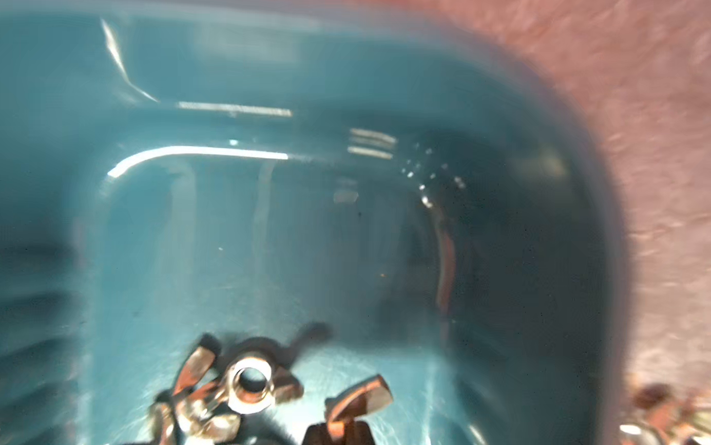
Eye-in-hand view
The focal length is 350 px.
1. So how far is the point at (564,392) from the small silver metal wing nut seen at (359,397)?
2.2 inches
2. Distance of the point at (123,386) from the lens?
4.8 inches
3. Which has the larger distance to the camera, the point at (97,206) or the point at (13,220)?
the point at (97,206)
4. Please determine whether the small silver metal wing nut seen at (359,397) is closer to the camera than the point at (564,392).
nope
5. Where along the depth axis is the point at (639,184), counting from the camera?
5.3 inches
